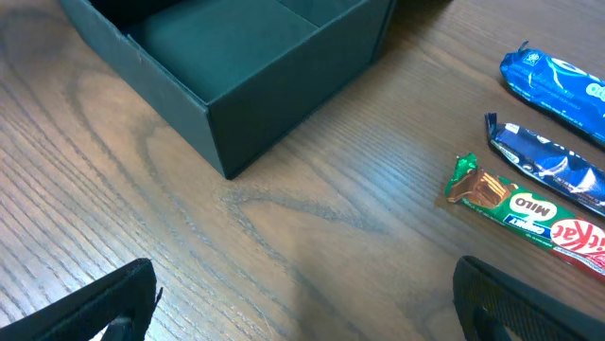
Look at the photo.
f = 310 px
Along the optical axis, what's the offset from the spot at x=538, y=280 to the spot at x=471, y=37?

0.117 metres

Range to the spot at x=194, y=272?

0.191 metres

How much farther away does the spot at x=421, y=88 sit than the spot at x=229, y=277?

0.088 metres

How far apart are the spot at x=181, y=156 and the spot at x=538, y=280 in real space, point to point?

0.263 metres

